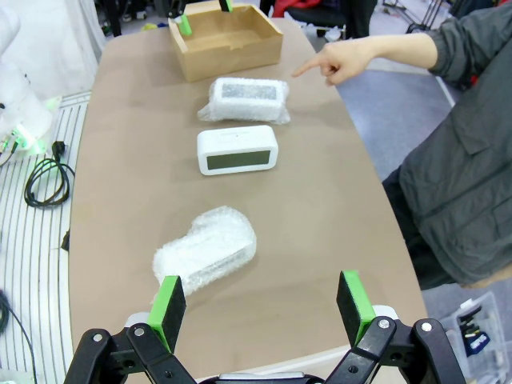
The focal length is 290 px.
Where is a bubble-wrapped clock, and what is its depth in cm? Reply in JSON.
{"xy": [244, 98], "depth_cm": 54.3}
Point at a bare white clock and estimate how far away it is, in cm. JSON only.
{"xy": [238, 150], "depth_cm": 47.0}
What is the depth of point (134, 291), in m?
0.42
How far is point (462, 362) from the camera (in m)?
1.09
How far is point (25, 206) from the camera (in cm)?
60.1
